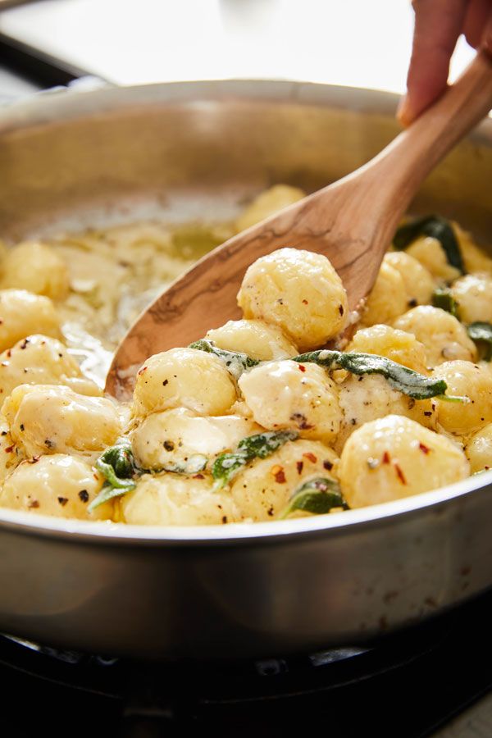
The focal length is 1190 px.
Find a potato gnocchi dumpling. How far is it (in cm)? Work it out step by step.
Pixel: (396, 461)
Edges: (339, 469), (463, 453)
Size in the image = sqrt((463 - 339)**2 + (469 - 453)**2) = 125 px
Real size ~ 2.9 cm
Depth = focal length * real size / size in the image = 1190 * 2.9 / 125 = 27.6 cm
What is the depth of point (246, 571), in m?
0.239
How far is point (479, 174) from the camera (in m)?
0.427
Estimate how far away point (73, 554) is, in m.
0.237
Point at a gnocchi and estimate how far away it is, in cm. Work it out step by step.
Pixel: (296, 296)
Edges: (247, 270), (346, 323)
Size in the image = sqrt((346 - 247)**2 + (323 - 270)**2) = 112 px
Real size ~ 3.1 cm
Depth = focal length * real size / size in the image = 1190 * 3.1 / 112 = 32.9 cm
